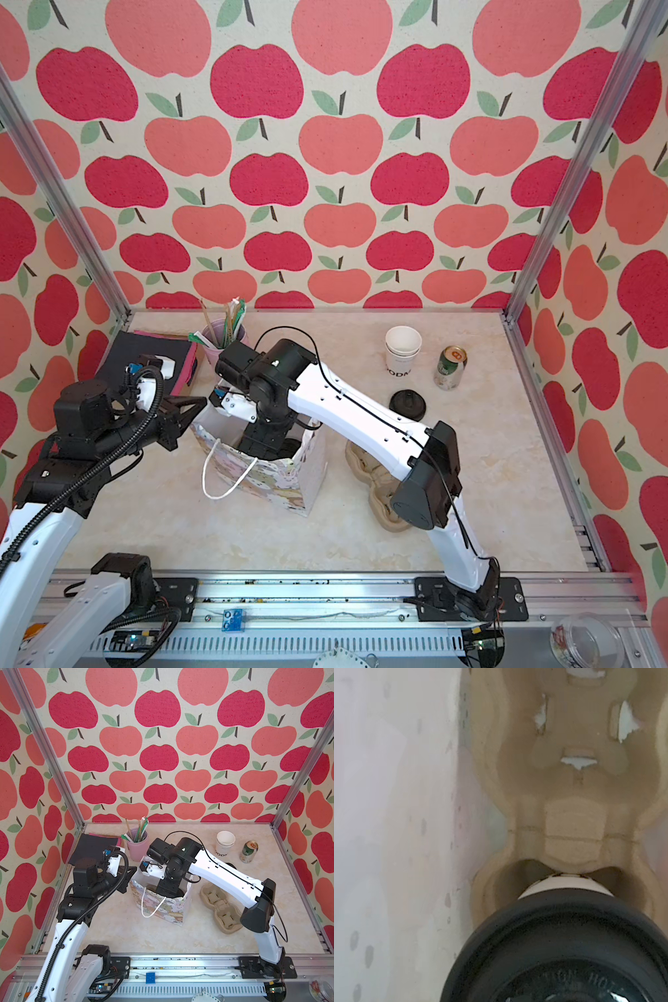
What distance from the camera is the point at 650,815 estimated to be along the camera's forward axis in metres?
0.215

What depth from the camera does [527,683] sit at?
226 mm

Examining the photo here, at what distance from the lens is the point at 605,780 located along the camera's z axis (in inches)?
8.92

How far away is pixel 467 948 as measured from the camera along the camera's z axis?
0.152 m

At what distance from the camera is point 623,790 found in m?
0.221

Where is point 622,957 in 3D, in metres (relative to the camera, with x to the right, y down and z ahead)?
(0.038, 0.035, 0.132)

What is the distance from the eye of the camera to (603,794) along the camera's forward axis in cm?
22.1

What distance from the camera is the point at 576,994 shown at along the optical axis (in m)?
0.133

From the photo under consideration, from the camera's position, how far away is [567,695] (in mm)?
236

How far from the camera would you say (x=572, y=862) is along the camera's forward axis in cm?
22.5
